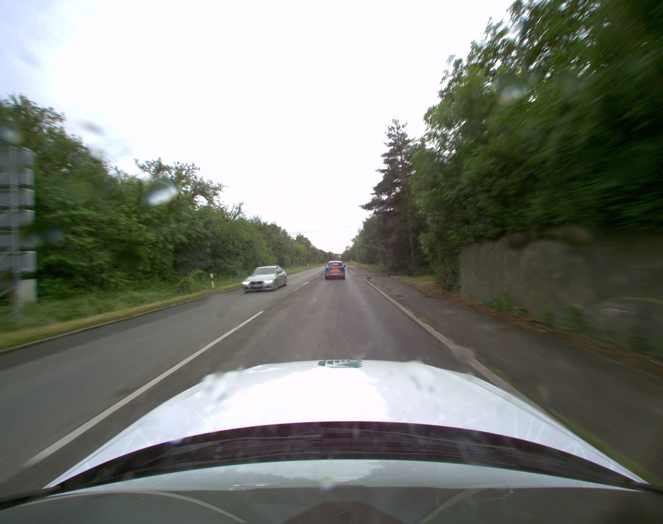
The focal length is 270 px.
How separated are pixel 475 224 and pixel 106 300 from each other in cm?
1406

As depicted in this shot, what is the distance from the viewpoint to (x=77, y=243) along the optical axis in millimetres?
11370

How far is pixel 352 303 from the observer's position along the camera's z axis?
9585 millimetres

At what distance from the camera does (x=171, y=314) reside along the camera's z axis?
919 centimetres

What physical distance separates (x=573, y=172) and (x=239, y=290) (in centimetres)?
1651

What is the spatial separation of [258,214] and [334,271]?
143 feet

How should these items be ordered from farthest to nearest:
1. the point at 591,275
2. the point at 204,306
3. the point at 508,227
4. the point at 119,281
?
the point at 119,281
the point at 204,306
the point at 508,227
the point at 591,275

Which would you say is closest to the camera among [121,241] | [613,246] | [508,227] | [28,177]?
[613,246]

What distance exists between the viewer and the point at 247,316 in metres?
7.71

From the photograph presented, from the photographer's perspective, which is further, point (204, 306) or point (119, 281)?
point (119, 281)

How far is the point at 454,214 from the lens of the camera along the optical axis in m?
8.48

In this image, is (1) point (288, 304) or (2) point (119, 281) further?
(2) point (119, 281)

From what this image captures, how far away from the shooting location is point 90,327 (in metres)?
7.47

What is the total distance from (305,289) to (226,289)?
206 inches

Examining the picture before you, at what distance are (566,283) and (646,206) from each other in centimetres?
191

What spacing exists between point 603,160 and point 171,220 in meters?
19.8

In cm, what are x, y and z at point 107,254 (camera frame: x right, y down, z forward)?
(-995, -32, 1216)

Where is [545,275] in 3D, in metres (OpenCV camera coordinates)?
(4.33, 0.28, 5.33)

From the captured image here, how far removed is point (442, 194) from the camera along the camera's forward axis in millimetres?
7932

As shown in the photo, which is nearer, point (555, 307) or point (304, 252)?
point (555, 307)

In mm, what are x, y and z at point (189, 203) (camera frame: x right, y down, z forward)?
(-9894, -4047, 18861)

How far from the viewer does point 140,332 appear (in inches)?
263

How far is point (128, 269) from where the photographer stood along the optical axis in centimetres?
1523
